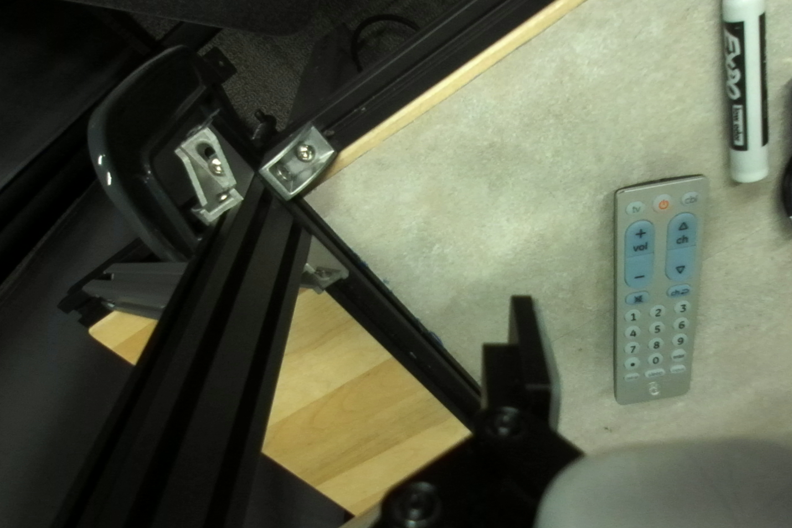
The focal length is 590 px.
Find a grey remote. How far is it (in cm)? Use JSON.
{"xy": [659, 208], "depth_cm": 30.7}
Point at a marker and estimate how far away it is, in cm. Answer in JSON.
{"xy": [741, 25], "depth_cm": 25.9}
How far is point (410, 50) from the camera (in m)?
0.270
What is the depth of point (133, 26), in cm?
101.5
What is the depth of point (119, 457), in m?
0.147
